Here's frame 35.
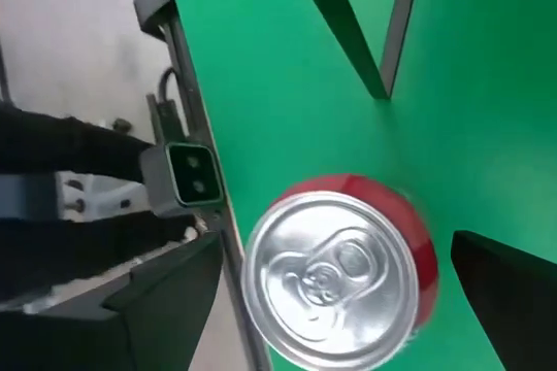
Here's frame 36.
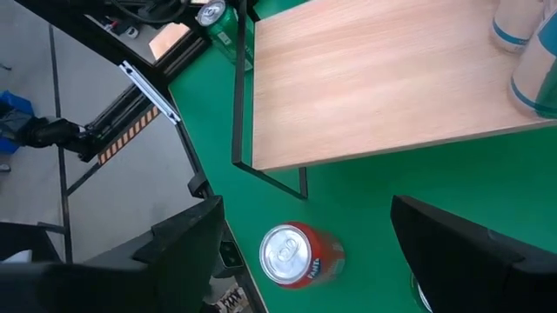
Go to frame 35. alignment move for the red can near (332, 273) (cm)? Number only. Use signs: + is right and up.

-0.2, -0.1

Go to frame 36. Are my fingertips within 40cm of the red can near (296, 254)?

Yep.

